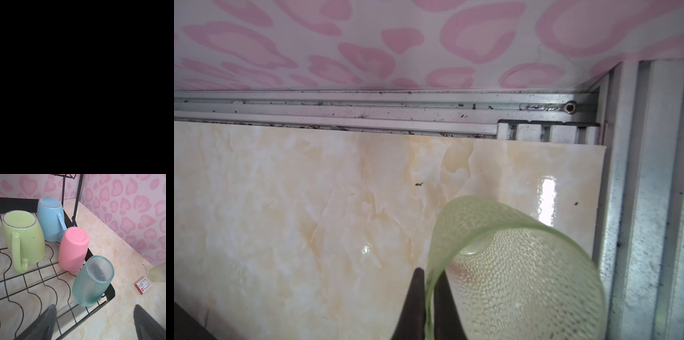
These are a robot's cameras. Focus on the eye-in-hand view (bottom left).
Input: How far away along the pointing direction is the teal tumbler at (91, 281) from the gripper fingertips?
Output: 6.8 cm
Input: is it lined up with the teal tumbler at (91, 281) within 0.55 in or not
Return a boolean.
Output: false
